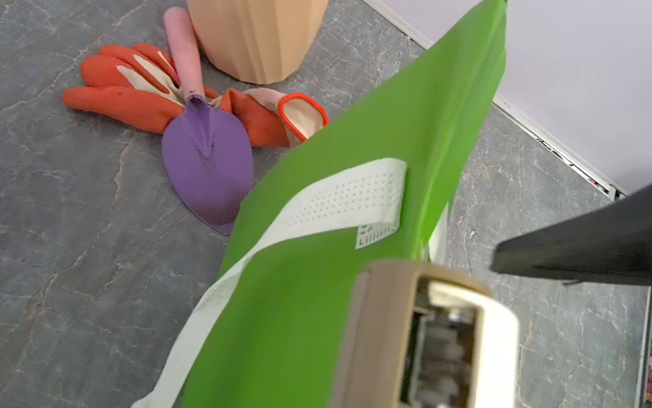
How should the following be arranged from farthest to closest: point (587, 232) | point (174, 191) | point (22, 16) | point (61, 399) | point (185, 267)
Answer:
point (22, 16) → point (174, 191) → point (185, 267) → point (61, 399) → point (587, 232)

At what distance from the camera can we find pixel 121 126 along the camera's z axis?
35.7 centimetres

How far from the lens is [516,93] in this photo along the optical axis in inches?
20.98

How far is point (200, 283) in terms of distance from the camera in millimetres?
316

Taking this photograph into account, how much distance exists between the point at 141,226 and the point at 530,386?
1.219 feet

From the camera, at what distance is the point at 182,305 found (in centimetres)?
30.5

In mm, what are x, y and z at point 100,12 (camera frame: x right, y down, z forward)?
(-208, -165, 403)

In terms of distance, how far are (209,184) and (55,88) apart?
15.0cm

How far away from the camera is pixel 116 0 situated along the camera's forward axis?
0.414 m

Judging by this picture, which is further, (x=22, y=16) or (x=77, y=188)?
(x=22, y=16)

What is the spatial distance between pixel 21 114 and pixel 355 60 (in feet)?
1.049

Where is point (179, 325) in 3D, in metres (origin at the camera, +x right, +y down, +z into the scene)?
(-0.108, 0.086, 0.298)

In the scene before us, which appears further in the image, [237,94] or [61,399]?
[237,94]

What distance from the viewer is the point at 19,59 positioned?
361 millimetres

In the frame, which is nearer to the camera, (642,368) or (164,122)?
(164,122)

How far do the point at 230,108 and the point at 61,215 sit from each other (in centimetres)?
15.0

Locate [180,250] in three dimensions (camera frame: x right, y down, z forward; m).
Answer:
(-0.115, 0.036, 0.323)

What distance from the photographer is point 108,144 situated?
348 mm

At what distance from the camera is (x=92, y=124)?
352mm

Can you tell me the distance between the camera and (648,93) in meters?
0.460

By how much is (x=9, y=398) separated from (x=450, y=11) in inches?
21.93

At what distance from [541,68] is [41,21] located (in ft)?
1.771

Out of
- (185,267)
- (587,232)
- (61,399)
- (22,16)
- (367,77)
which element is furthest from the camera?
(367,77)
